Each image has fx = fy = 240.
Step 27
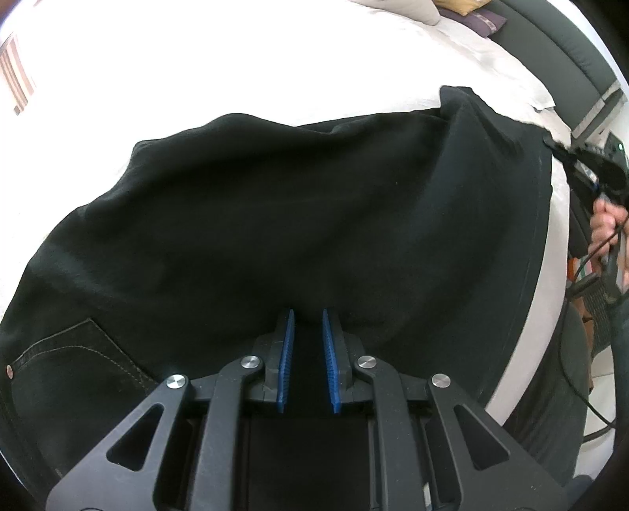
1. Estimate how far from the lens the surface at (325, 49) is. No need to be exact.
264 mm.
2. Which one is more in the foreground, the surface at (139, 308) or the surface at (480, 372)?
The surface at (139, 308).
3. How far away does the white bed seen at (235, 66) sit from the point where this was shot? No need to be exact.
218 mm.
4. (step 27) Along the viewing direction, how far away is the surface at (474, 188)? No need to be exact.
159 mm.
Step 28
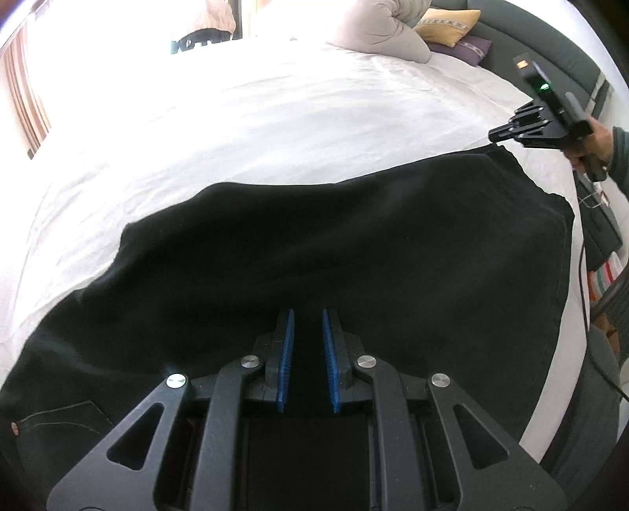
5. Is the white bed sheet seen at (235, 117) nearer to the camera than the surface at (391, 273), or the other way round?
The surface at (391, 273).
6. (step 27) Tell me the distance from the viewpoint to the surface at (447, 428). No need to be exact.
44 mm.
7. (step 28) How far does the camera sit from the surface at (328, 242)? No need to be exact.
145 mm.
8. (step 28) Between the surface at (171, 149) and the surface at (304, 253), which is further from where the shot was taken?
The surface at (171, 149).
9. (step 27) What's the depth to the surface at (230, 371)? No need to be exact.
70 mm.
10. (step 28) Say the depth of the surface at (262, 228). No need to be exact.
139 mm.
